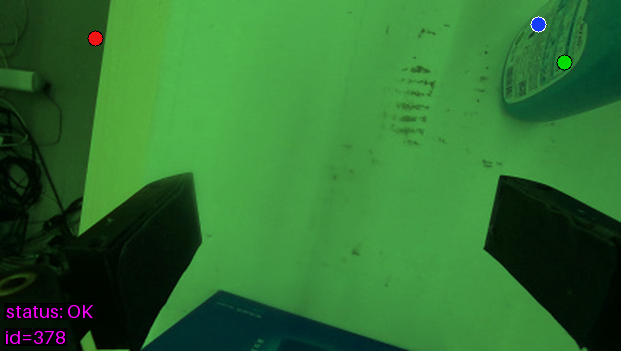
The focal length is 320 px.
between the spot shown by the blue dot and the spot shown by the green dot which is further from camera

My answer is the spot shown by the blue dot.

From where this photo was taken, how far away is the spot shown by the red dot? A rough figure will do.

About 45 inches from the camera.

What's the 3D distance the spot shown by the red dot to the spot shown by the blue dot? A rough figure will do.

About 53 inches, straight-line.

